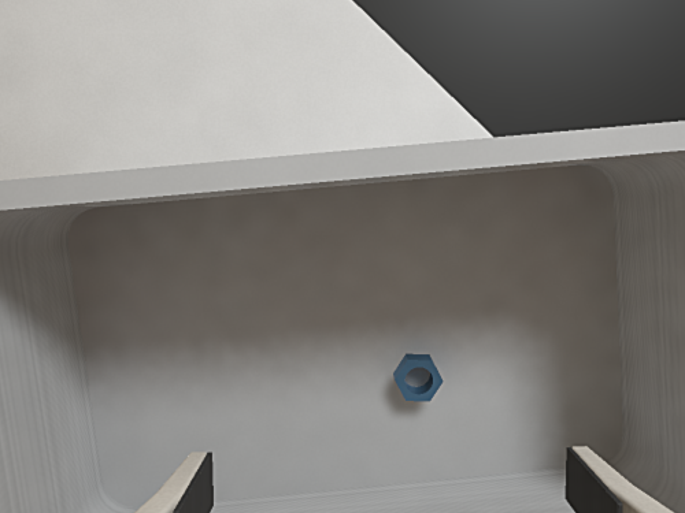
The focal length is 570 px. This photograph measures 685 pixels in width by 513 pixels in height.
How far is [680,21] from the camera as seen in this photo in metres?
0.209

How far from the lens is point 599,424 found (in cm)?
22.2

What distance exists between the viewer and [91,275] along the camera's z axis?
220 millimetres

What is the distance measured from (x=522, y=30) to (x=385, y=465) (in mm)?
177

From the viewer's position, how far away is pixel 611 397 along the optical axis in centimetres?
22.1

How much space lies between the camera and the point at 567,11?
20.9cm

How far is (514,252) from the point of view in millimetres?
216

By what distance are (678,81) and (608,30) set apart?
33mm

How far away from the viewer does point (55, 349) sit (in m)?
0.203

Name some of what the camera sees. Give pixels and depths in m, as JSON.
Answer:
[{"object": "nut", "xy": [421, 390], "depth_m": 0.217}, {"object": "bin", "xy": [318, 337], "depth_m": 0.221}]

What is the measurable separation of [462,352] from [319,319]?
0.057 m

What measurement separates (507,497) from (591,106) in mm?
151

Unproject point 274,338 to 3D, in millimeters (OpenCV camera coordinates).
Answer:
(-26, 32, 221)

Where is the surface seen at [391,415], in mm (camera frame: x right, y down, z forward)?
(19, 63, 223)

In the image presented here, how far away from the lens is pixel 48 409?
0.642ft
